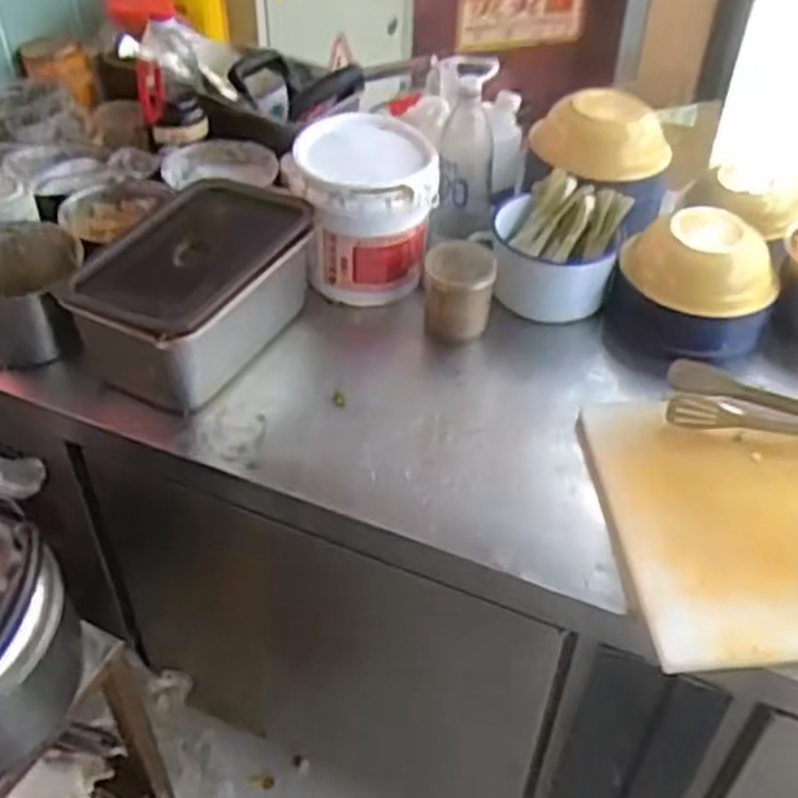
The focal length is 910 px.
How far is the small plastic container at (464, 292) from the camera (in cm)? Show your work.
Endpoints: (459, 240), (459, 344)
Actual size ~ 12.9 cm
Size in the image = 344 - 240 = 104 px
Distance = focal length * actual size / size in the image = 910 * 12.9 / 104 = 112.9 cm
